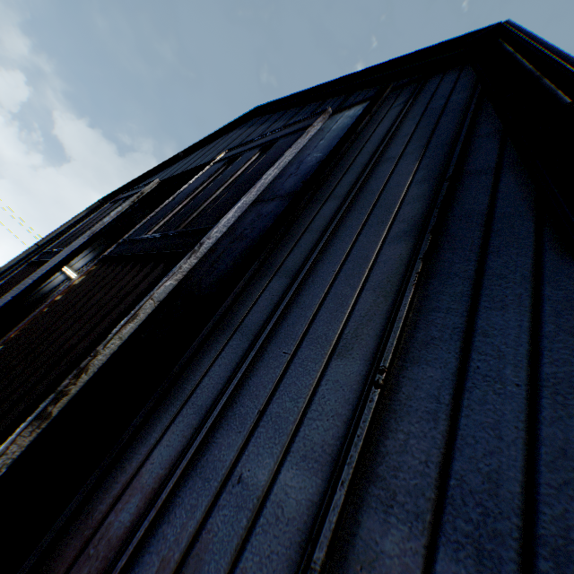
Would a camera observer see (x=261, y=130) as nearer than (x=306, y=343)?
No

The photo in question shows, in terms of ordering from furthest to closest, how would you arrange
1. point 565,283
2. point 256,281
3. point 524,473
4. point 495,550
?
point 256,281
point 565,283
point 524,473
point 495,550

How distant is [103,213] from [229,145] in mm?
7806

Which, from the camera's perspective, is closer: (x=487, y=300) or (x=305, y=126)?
(x=487, y=300)

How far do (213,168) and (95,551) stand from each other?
10.1 m

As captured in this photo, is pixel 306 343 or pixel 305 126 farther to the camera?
pixel 305 126

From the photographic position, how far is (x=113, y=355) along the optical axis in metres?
4.11

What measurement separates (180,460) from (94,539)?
0.82 metres

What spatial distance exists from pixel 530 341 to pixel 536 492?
2.83 feet

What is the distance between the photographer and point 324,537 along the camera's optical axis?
1.59 meters

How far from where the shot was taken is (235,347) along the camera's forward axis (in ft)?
10.1

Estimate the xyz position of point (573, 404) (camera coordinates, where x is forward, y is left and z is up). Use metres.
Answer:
(1.51, -1.51, -0.62)

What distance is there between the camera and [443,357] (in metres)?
1.99

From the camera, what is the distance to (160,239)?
21.9 feet

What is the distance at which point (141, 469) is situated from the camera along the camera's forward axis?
2.49 meters

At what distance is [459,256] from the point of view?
2.55 meters

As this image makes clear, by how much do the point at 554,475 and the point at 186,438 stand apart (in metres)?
2.48

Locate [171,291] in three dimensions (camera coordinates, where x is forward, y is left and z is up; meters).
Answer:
(4.76, 1.91, -0.07)

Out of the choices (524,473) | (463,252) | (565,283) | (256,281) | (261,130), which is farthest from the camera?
(261,130)

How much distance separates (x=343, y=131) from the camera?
262 inches

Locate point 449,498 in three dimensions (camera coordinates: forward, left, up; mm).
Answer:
(1475, -836, -1085)

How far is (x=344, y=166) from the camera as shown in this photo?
5.22m

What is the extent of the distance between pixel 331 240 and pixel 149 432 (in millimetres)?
2898
